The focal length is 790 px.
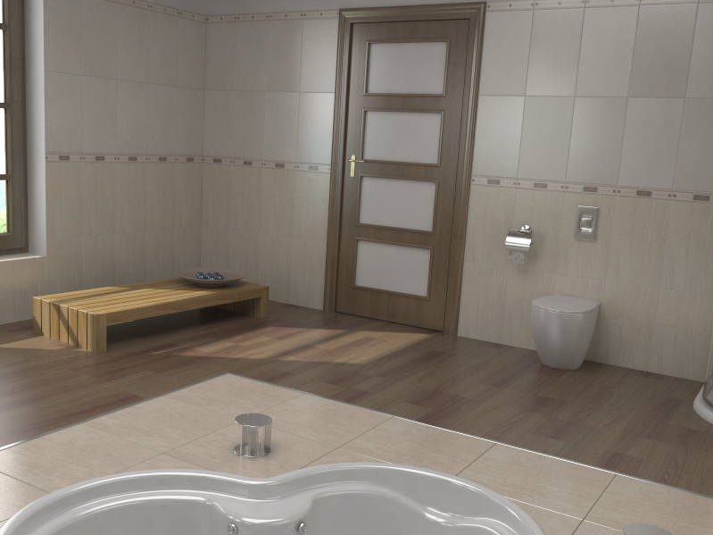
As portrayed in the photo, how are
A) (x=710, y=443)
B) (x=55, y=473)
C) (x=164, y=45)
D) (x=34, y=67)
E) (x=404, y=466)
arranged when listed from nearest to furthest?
1. (x=55, y=473)
2. (x=404, y=466)
3. (x=710, y=443)
4. (x=34, y=67)
5. (x=164, y=45)

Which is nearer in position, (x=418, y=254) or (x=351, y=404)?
(x=351, y=404)

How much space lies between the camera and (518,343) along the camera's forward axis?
16.8 ft

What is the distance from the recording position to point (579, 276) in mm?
4881

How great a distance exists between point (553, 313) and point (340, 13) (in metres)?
2.57

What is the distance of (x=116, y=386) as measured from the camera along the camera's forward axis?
12.6ft

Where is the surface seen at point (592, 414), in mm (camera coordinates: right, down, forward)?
(1143, 717, 3881)

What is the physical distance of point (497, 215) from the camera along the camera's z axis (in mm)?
5106

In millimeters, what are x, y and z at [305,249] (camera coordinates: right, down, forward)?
(-380, -132, 5884)

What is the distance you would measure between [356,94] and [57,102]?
1.99 metres

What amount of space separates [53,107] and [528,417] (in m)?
3.48

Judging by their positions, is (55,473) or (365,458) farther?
(365,458)

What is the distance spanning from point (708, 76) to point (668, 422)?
6.27 ft

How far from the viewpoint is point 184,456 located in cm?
304

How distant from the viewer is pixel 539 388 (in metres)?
4.27

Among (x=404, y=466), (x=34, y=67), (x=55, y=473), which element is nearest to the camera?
(x=55, y=473)

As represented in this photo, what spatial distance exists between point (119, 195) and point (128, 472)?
3.15 m

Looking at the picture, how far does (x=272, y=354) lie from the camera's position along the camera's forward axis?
4.59 metres

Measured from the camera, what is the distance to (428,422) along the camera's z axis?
3626mm

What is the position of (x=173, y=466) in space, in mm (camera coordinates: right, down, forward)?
(-692, 753, 2947)

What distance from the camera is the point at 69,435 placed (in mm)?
3175

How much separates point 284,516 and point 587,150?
10.0 feet
